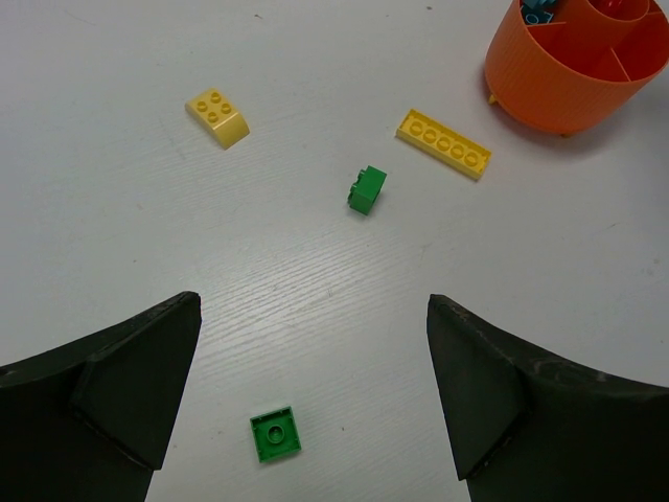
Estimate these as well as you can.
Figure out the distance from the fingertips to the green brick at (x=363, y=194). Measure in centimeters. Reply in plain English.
The fingertips are 23 centimetres from the green brick at (x=363, y=194).
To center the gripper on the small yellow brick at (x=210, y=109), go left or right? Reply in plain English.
Looks like left.
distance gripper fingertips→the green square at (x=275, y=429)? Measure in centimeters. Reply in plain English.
I'd put it at 20 centimetres.
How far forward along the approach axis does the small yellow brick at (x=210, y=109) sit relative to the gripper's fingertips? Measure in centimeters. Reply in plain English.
About 28 centimetres along the axis.
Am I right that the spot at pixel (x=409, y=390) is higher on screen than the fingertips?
No.
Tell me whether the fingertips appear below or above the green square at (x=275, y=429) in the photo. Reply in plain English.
In the photo, the fingertips are above the green square at (x=275, y=429).
